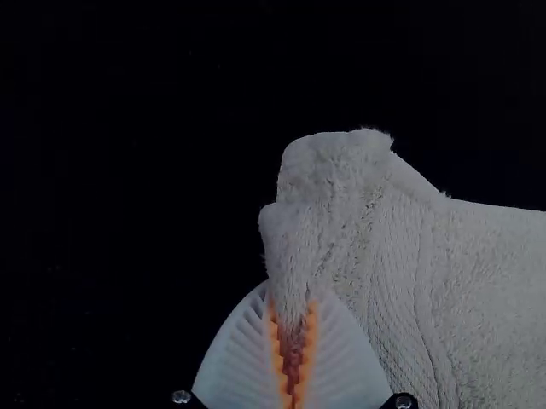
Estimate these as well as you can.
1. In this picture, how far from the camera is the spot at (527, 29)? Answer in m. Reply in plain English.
The spot at (527, 29) lies at roughly 0.262 meters from the camera.
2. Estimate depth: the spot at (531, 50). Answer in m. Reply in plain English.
From where the picture was taken, the spot at (531, 50) is about 0.245 meters away.
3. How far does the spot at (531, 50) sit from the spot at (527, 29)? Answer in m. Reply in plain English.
From the spot at (527, 29) to the spot at (531, 50) it is 0.031 meters.
